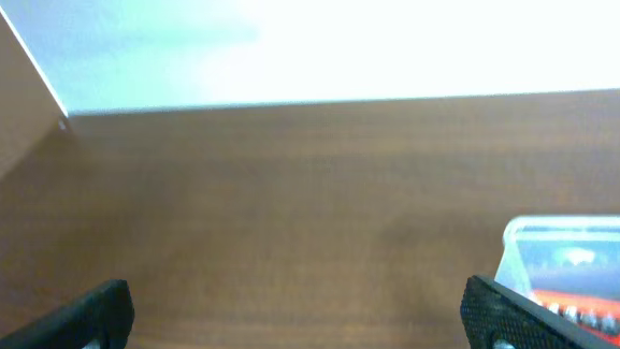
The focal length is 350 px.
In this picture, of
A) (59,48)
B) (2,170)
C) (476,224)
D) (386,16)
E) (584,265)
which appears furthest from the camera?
(59,48)

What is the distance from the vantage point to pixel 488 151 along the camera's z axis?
1.571 feet

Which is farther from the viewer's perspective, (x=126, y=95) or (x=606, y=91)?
(x=126, y=95)

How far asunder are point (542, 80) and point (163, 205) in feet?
1.992

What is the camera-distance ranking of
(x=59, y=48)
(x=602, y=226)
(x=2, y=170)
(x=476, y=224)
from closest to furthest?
(x=602, y=226)
(x=476, y=224)
(x=2, y=170)
(x=59, y=48)

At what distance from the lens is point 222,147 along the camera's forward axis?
1.792ft

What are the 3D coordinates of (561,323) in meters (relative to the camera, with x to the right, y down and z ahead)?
(0.048, 0.029, 0.068)

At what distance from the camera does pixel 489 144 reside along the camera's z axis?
49.0 centimetres

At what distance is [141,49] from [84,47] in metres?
0.103

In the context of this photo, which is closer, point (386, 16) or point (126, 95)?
point (386, 16)

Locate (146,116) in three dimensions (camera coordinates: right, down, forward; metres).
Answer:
(-0.305, -0.108, 0.640)

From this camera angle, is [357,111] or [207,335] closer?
[207,335]

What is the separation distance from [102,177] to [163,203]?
0.133 metres

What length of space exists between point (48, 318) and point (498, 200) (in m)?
0.444

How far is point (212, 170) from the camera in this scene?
0.507m

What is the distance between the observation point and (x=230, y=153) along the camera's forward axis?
1.747ft

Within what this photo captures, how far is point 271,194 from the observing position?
0.459 m

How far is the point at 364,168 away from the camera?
0.479 m

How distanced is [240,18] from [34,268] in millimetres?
435

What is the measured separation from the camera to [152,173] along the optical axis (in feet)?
1.694

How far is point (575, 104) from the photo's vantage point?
1.768 ft

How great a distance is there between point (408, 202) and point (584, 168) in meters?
0.227

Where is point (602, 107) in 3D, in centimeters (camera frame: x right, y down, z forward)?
(43.5, -9.9, 52.6)
